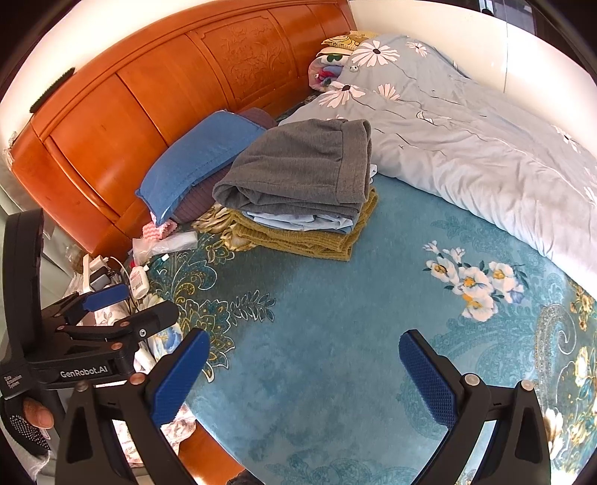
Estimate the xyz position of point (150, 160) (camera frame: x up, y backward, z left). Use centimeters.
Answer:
(31.4, -54.2, 46.9)

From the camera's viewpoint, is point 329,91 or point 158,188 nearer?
point 158,188

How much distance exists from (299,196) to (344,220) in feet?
0.31

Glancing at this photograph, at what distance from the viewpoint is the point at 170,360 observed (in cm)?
8.0

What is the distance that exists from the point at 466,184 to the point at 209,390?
66.7 cm

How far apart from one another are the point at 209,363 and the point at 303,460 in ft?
0.79

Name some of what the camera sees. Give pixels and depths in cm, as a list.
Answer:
- olive knit (306, 239): 41.1 cm
- grey garment (299, 168): 33.4 cm

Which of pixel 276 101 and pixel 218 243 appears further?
pixel 276 101

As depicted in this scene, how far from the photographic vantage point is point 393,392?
0.29m

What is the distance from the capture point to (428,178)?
1.406 feet

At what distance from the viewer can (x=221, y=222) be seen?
1.841 feet

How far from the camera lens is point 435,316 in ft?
1.10

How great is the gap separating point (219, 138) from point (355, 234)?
473 millimetres

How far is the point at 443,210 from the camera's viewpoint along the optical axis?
0.43m

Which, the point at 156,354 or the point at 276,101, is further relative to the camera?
the point at 276,101

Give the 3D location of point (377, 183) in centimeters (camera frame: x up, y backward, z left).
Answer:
(19.0, -50.8, -18.0)

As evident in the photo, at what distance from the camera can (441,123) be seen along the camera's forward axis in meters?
0.50

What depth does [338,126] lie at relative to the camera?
0.31 metres
